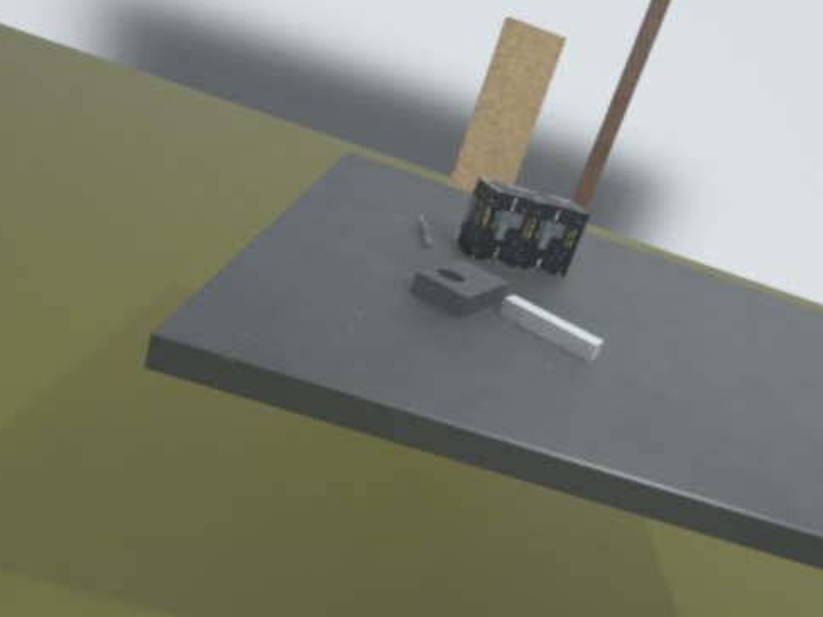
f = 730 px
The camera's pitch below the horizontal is 21°.
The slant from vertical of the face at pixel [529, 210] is 0°.
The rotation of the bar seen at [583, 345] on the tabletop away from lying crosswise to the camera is 35°.
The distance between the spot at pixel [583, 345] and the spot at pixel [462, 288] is 5.2 inches.
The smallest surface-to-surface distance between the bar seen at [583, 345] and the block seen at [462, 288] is 0.6 inches.
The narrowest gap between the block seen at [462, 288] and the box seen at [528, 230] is 3.6 inches.
